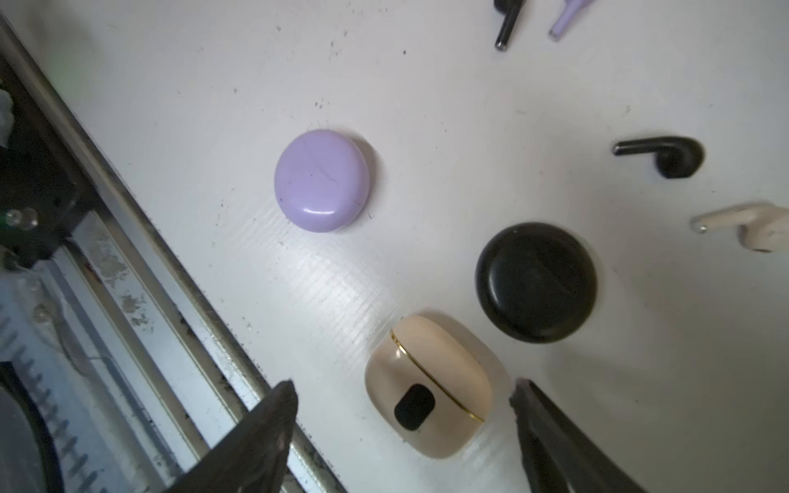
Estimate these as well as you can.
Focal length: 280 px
How wide does the hand have to open to take the lilac case located at (321,179) in inches? Reply in plain English. The lilac case located at (321,179): about 1.9 in.
